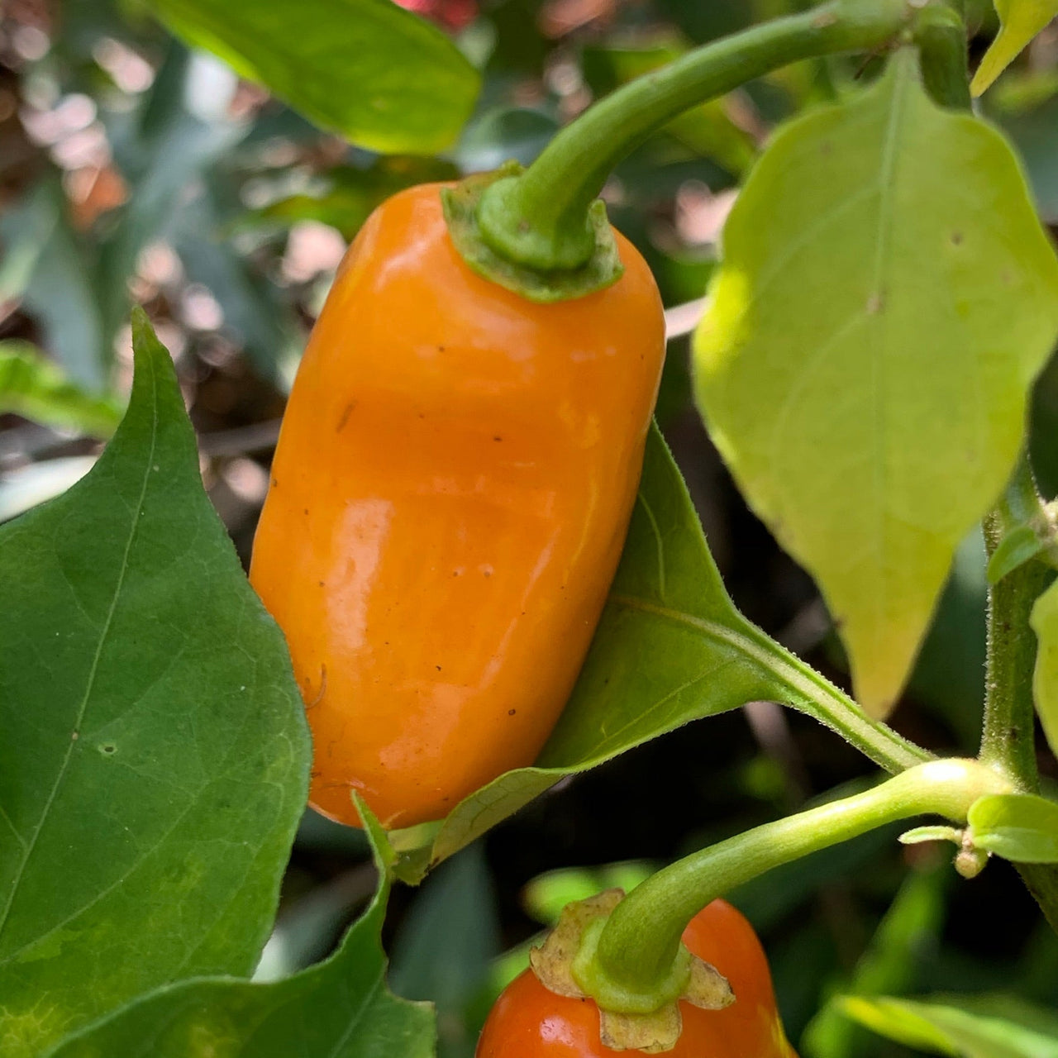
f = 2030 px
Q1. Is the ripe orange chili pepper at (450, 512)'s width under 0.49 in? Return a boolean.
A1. False

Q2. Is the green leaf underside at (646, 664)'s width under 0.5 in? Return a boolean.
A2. False

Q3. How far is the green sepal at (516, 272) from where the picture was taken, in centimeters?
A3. Roughly 13.9 cm from the viewpoint.

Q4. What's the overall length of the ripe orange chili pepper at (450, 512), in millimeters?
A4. It's about 45 mm long.

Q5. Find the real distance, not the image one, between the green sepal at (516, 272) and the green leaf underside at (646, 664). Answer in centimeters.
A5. It's about 3.3 cm.

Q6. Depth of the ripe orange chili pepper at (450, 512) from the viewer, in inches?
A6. It's roughly 5.6 in from the lens.

